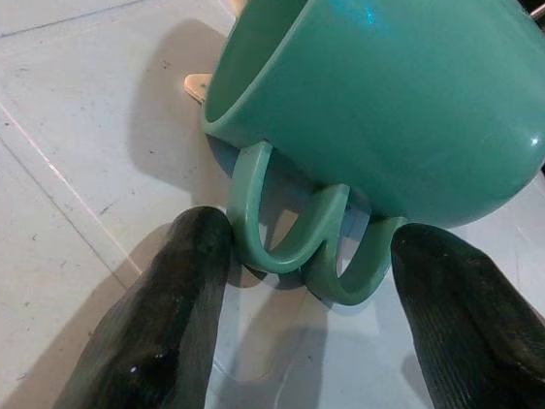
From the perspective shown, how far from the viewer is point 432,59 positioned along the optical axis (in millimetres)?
85

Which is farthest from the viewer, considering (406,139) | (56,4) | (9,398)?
(56,4)

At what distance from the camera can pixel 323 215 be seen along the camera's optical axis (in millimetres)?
113

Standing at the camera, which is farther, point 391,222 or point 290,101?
point 391,222

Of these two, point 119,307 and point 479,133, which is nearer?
point 119,307

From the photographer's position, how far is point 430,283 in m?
0.076

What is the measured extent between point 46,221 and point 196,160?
0.046 metres

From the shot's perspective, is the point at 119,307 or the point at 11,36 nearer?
the point at 119,307

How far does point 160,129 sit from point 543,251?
27.2 cm

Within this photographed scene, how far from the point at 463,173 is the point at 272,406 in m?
0.078

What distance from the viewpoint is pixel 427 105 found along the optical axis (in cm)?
8.8

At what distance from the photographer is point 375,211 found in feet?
0.410

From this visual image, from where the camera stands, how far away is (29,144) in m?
0.098

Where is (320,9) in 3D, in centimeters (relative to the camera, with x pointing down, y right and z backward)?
(-3.8, 0.9, -7.5)

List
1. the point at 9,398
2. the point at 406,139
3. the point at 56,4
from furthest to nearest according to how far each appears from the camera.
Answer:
the point at 56,4 → the point at 406,139 → the point at 9,398

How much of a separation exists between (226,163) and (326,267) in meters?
0.047

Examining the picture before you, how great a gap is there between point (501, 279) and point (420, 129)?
0.039 metres

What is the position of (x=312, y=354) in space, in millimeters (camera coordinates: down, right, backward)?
(44, 12, -112)

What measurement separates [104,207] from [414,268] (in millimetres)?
77

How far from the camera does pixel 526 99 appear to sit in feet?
0.315

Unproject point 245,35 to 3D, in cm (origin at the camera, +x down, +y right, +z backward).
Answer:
(-5.6, -0.9, -13.0)

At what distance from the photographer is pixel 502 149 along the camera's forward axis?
0.097 m

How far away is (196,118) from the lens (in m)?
0.132
